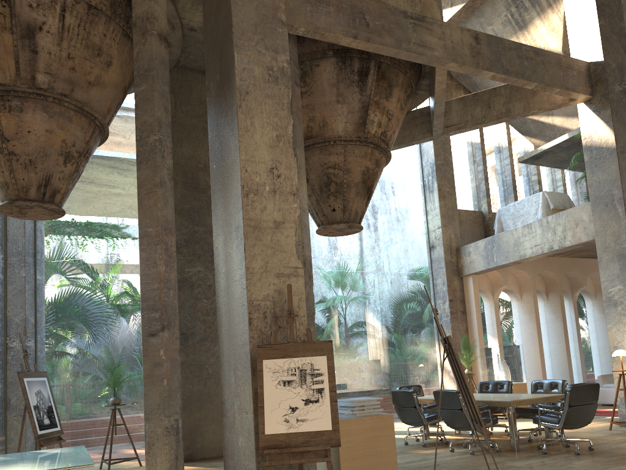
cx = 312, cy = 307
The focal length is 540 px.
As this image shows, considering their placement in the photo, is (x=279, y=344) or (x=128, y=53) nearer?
(x=279, y=344)

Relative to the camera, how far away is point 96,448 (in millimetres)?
34382

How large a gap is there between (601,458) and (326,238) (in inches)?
1892

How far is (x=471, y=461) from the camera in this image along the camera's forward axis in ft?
22.5

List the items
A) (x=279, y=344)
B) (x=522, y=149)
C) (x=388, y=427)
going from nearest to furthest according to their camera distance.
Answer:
(x=279, y=344), (x=388, y=427), (x=522, y=149)

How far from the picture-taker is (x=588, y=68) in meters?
9.44

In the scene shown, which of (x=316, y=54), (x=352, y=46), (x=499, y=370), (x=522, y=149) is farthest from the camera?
(x=522, y=149)

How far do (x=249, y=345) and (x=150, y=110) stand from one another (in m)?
3.39

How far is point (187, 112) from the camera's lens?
8.92m

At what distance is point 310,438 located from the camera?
4.59 m

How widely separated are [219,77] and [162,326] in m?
2.87

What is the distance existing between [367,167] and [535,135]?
6.85 m

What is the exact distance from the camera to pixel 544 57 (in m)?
8.98

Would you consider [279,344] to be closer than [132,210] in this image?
Yes

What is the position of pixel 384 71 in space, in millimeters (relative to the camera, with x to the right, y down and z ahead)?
(1128, -3707, 8433)

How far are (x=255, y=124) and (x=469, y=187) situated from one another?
5775 cm

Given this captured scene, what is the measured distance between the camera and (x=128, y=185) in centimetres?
4538

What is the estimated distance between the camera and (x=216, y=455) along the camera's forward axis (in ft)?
28.5

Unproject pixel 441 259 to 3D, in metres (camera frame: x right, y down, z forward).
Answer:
(3.13, -1.17, 13.13)

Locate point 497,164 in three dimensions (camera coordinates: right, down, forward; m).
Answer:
(17.21, -13.37, 50.16)

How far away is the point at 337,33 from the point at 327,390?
5.03 meters

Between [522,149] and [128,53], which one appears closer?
[128,53]

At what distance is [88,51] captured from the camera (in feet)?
22.5
